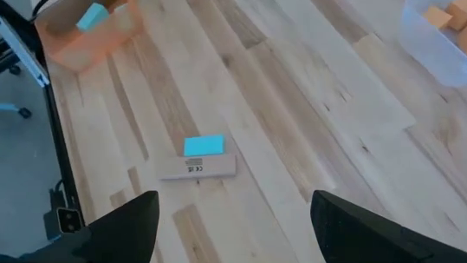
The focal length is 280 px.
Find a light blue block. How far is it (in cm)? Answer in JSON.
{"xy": [201, 145], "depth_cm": 42.7}
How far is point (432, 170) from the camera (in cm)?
34.0
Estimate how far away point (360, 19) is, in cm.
43.1
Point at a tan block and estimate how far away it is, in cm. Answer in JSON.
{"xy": [464, 13], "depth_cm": 35.7}
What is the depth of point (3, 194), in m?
1.779
